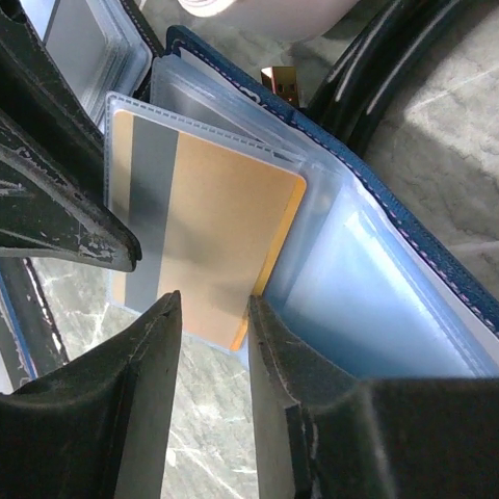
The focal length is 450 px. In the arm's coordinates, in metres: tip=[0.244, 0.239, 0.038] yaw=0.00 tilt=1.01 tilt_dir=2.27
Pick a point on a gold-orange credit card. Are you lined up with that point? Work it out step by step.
Gold-orange credit card: pixel (218, 239)
Where the gripper would land if lowered straight down: (212, 303)
Offset right in the image ≈ 0.011 m
Offset up in the image ≈ 0.023 m
Image right, in the arm's axes = (cos(yaw), sin(yaw)) = (cos(0.00), sin(0.00)) = (1.000, 0.000)
Image up, in the arm's axes = (-sin(yaw), cos(yaw)) = (0.000, 1.000)
Move = offset right * image right + offset up * image up = 0.011 * (1.000, 0.000) + 0.023 * (0.000, 1.000) = (0.011, 0.023) m
Target = tip + move = (0.244, 0.239) + (0.011, 0.023) = (0.255, 0.262) m
Length of the move = sqrt(0.011^2 + 0.023^2) = 0.025 m
Lined up (within 0.02 m)? 0.025 >= 0.02, so no
